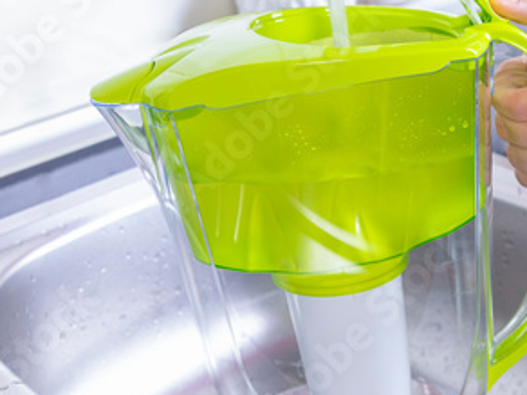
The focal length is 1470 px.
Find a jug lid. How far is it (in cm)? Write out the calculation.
Location: (291, 56)
Opposite edges: (92, 89), (479, 31)
Size in the image = √((479 - 92)² + (89 - 31)²) = 391 px
True size ≈ 20.3 cm
Depth = focal length · true size / size in the image = 1470 · 20.3 / 391 = 76.3 cm
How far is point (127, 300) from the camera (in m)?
1.012
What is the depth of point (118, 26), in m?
1.131
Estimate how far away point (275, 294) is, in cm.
80.7
